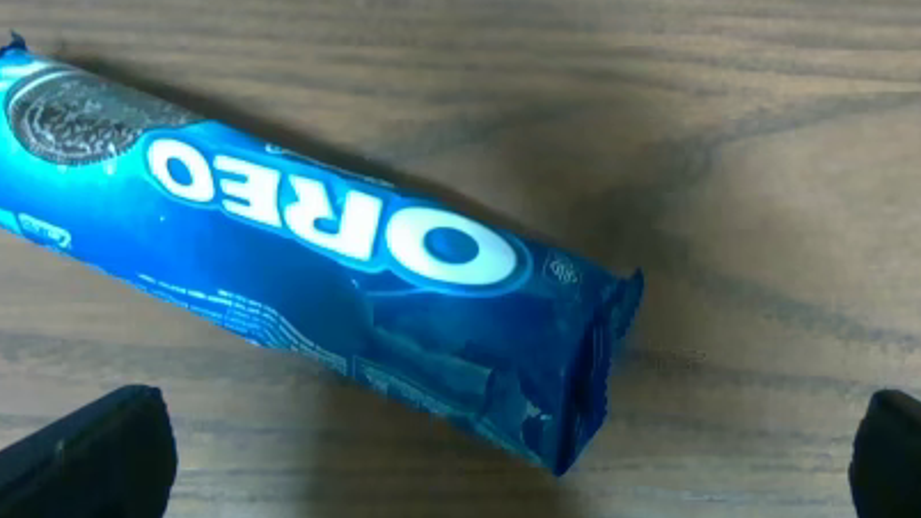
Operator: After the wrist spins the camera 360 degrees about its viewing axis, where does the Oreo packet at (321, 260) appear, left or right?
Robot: left
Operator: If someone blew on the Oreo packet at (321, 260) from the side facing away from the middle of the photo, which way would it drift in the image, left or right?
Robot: right
